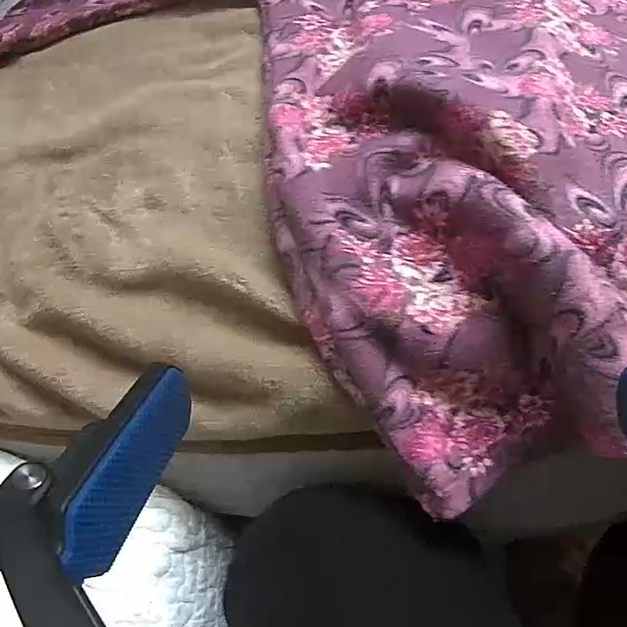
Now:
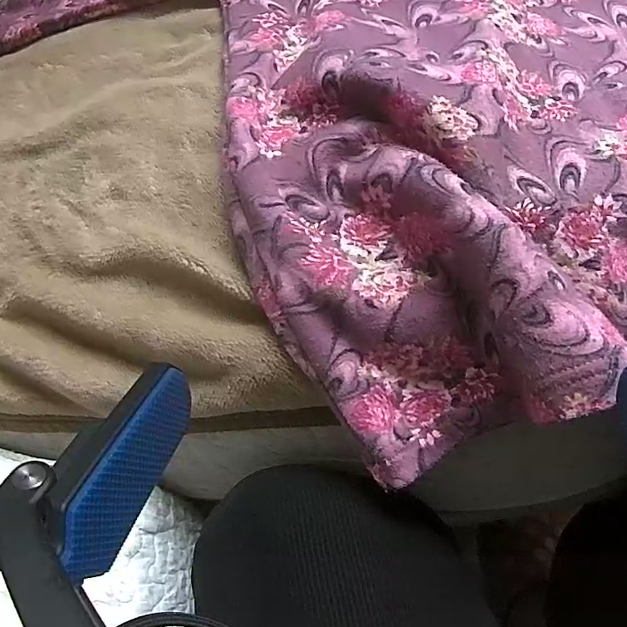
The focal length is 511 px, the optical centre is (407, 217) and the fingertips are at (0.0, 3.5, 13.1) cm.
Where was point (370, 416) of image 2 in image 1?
[422, 445]
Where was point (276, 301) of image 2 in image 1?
[324, 325]
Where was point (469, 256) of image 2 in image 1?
[532, 282]
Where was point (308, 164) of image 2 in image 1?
[358, 178]
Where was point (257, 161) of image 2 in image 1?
[304, 174]
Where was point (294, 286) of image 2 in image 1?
[346, 309]
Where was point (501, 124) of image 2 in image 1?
[560, 141]
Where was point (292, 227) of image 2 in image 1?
[343, 246]
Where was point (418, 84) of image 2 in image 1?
[475, 96]
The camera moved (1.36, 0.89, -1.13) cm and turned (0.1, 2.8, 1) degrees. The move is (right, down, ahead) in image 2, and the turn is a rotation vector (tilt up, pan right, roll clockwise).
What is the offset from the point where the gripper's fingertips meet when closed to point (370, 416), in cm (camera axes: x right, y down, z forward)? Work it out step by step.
Match in image 1: (422, 445)
Lens distortion: too large to triangulate
Depth by eye ≈ 19.9 cm
Right of the camera ≈ -1.6 cm
Down from the camera ≈ 8.2 cm
Offset = (right, down, depth) − fingertips = (-1.6, 8.2, 19.9) − (0.0, 3.5, 13.1) = (-1.6, 4.7, 6.8) cm
Between the fingers? no
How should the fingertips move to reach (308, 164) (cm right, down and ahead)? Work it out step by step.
Match in image 1: (358, 178)
Lens distortion: small
With the camera's turn undone = (358, 178) rotated by (-0.1, -2.8, -1) degrees = (332, 180)
Shift in x = 332 − 308 = 24 px
Pixels from centre = 332 − 407 = -75 px
Depth = (focal length × move right − pixels from centre × move ahead) ÷ shift = (511 × 1.36 − (-75) × (-1.13)) ÷ 24 = (694.96 − 84.75) ÷ 24 = 610.21 ÷ 24 = 25.4 cm
Right of the camera = (x − centre x) × depth ÷ focal length = (308 − 407) × 25.4 ÷ 511 = -4.9 cm
Down from the camera = (y − centre y) × depth ÷ focal length = (164 − 217) × 25.4 ÷ 511 = -2.6 cm
Offset = (right, down, depth) − fingertips = (-4.9, -2.6, 25.4) − (0.0, 3.5, 13.1) = (-4.9, -6.1, 12.3) cm
Between the fingers? no
